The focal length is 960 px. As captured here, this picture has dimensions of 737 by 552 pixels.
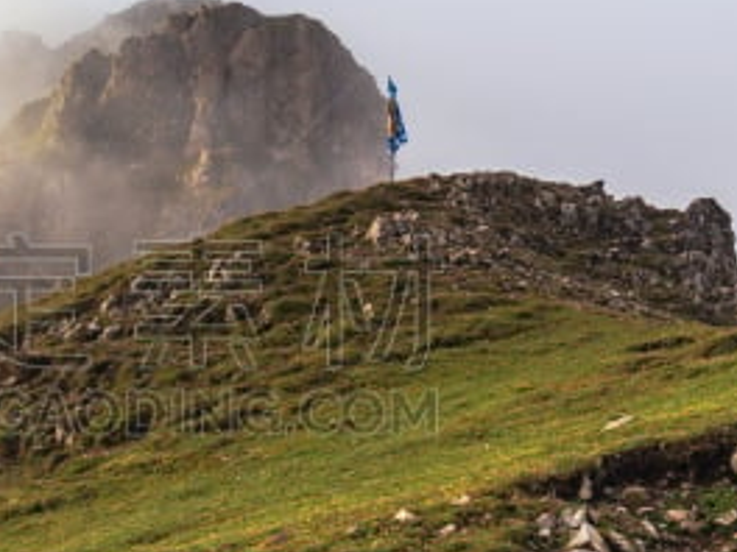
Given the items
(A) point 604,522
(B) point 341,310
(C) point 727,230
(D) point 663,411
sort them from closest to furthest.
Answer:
(A) point 604,522, (D) point 663,411, (B) point 341,310, (C) point 727,230

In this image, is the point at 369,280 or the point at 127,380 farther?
the point at 369,280

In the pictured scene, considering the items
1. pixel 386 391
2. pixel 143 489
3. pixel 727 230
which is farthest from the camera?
pixel 727 230

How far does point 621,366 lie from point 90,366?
2748 centimetres

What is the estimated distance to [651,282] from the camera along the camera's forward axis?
227 feet

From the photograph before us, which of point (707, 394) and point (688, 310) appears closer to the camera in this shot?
point (707, 394)

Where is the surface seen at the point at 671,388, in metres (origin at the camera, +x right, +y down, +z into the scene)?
(9.06, 3.73, 33.95)

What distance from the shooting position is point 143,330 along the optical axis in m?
57.2

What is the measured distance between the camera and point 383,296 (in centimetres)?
5776

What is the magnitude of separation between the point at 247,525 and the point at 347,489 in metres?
3.94

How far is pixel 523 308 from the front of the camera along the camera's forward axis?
55079 mm

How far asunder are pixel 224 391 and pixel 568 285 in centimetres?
2475

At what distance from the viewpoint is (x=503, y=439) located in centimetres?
3206

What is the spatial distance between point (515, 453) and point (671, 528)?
29.4 ft

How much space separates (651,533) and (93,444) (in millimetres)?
31515

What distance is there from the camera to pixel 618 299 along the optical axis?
207ft

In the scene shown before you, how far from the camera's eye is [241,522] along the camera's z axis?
27.4 m

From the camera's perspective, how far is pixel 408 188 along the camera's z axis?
77.7m

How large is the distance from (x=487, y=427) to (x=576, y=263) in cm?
3738

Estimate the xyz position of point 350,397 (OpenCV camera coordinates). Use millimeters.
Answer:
(-1061, 5586, 44749)

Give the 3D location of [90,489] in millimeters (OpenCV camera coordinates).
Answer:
(-11618, 9053, 38777)

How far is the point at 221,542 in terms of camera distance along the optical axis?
23.6 meters
